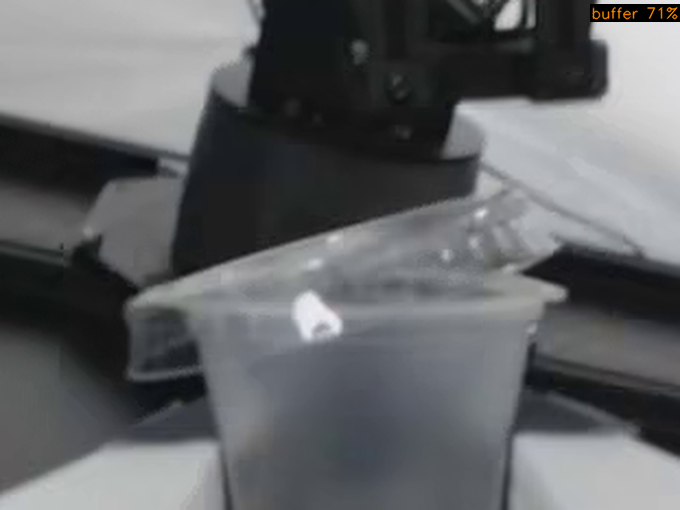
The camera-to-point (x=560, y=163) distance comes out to 89 cm.
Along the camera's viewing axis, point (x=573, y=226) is 83 cm out.
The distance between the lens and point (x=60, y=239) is 65 cm.
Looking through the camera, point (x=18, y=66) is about 90 cm away.
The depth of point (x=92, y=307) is 58 cm.
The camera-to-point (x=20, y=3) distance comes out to 89 cm.
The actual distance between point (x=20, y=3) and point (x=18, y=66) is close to 4 cm.
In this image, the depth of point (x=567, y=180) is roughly 88 cm.
